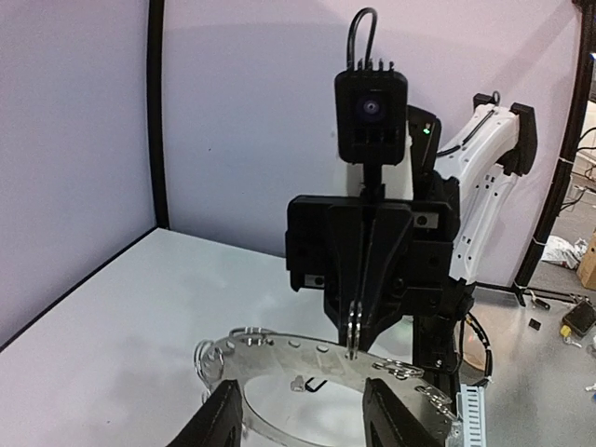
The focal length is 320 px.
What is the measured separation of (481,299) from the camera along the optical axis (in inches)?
25.73

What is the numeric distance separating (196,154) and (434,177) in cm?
66.0

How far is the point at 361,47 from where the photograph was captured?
0.574 m

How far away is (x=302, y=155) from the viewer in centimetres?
71.7

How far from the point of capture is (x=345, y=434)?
376mm

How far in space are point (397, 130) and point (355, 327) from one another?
0.329 ft

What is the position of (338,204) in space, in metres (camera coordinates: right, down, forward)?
(0.026, -0.011, 0.176)

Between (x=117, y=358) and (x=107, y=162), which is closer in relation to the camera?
(x=117, y=358)

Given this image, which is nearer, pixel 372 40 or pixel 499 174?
pixel 499 174

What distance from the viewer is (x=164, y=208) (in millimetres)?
894

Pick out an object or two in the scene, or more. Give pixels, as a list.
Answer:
- keyring (280, 358)

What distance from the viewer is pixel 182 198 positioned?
2.863ft

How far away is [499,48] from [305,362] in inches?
27.37

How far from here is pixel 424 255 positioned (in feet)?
0.592

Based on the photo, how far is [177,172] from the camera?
2.751ft

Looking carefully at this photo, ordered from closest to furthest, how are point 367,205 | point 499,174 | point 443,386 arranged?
point 367,205 → point 499,174 → point 443,386

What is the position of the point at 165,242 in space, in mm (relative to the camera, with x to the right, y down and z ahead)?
(-335, 47, 809)

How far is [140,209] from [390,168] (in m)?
0.797
